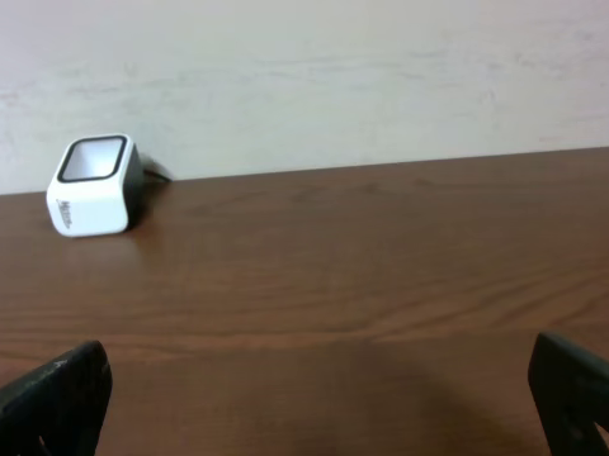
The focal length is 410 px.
The surface at (382, 222) appears at a camera distance of 44.9 cm.
The surface at (24, 327) and the surface at (382, 222) sit about 35.3 cm from each other.
From the lens, the surface at (412, 22) is about 49.8 cm away.
From the camera's viewpoint, the farther of the surface at (206, 393) and the surface at (360, 118) is the surface at (360, 118).
